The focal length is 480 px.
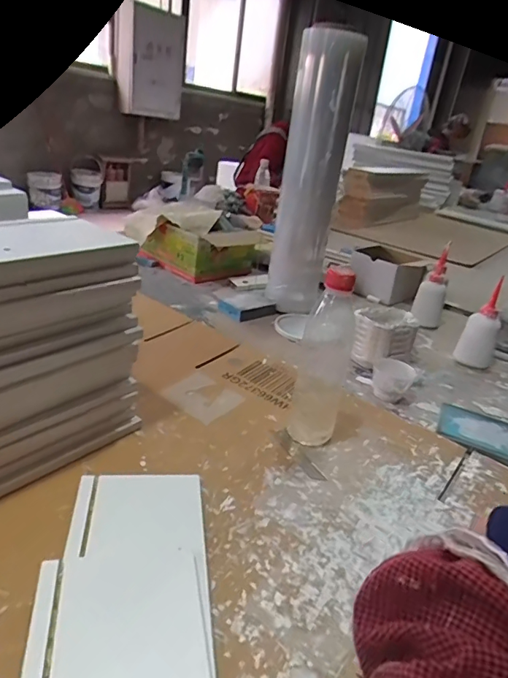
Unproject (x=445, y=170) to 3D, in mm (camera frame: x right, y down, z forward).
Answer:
(980, -860, 2460)

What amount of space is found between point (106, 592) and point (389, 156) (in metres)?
2.310

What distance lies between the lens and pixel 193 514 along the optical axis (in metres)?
0.461

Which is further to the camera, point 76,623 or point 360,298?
point 360,298

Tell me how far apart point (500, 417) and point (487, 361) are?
0.233 meters

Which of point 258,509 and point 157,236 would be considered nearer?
point 258,509

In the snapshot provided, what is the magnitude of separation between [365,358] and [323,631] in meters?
0.484

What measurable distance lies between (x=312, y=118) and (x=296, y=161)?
79 millimetres

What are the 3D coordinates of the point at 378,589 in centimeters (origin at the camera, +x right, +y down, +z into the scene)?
(7.3, 14.6, 28.0)

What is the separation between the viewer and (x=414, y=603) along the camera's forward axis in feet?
0.884

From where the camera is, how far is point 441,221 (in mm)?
2429

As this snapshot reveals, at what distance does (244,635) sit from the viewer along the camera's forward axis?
37.8cm

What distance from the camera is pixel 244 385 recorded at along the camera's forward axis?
0.705 meters

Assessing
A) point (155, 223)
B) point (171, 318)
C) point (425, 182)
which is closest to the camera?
point (171, 318)

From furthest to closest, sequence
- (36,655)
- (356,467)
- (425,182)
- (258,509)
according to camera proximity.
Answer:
1. (425,182)
2. (356,467)
3. (258,509)
4. (36,655)

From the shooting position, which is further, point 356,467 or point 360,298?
point 360,298

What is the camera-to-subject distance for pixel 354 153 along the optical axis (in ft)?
8.098

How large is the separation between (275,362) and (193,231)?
16.55 inches

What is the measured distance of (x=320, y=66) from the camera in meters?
0.797

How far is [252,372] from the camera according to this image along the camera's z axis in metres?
0.742

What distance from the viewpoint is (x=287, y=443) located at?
0.600 meters

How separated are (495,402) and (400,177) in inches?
52.27

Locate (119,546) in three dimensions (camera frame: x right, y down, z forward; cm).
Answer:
(-11.5, 17.7, 41.1)
